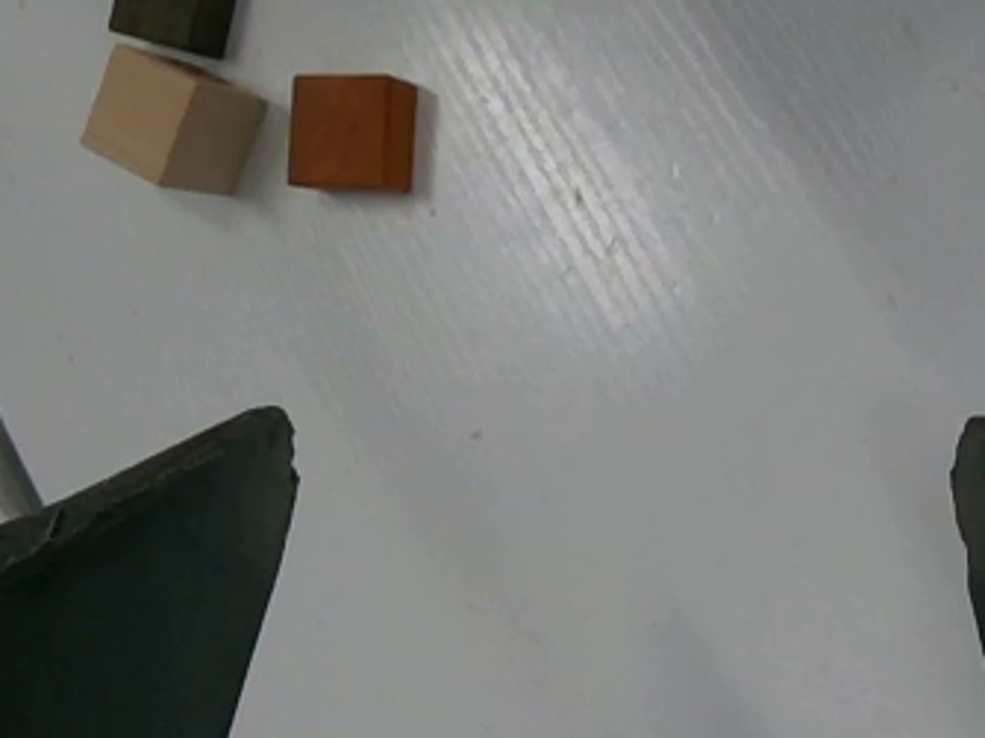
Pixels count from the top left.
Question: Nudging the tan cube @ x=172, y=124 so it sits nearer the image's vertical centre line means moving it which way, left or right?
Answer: right

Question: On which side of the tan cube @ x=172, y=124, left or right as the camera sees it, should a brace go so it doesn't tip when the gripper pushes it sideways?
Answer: left

